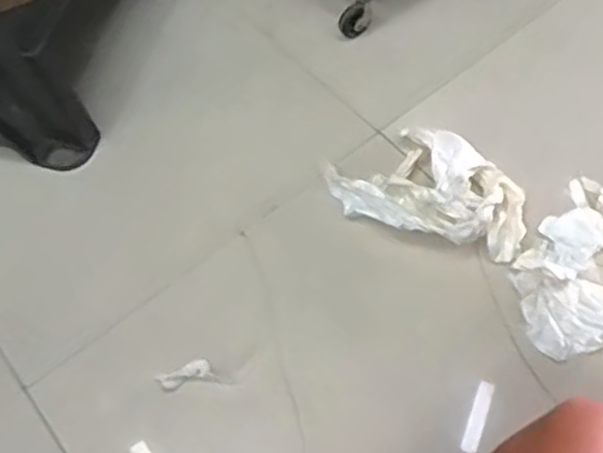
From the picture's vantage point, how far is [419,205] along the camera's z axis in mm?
1038

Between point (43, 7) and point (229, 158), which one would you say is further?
point (229, 158)

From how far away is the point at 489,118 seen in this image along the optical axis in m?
1.15

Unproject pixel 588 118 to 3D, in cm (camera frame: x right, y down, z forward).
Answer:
(44.9, -16.8, 112.1)

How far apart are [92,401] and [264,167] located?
0.40 m

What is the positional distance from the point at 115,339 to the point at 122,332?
0.01 meters

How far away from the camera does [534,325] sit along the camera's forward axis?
3.106 feet

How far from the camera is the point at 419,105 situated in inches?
46.54

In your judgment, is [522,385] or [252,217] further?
[252,217]

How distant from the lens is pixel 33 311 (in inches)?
41.28

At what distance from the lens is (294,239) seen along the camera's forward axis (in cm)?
109.2

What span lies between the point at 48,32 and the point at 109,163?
21.4 centimetres

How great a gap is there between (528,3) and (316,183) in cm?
50.3

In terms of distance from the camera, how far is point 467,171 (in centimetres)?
103.4

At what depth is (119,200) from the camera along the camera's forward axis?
114.5 centimetres

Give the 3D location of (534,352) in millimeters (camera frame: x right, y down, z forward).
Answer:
(297, 160, 934)

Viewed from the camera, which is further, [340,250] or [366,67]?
[366,67]

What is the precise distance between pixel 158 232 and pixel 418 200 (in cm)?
38.2

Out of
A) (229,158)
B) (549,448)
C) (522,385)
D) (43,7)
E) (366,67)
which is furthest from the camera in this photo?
(366,67)

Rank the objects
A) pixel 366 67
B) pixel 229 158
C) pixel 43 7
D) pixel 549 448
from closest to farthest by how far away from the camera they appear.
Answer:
1. pixel 549 448
2. pixel 43 7
3. pixel 229 158
4. pixel 366 67

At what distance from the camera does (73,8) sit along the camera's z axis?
107.9 centimetres

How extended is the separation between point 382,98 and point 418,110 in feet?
0.32

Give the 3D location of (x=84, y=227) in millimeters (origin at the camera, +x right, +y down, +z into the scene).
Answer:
(-310, 0, 1117)
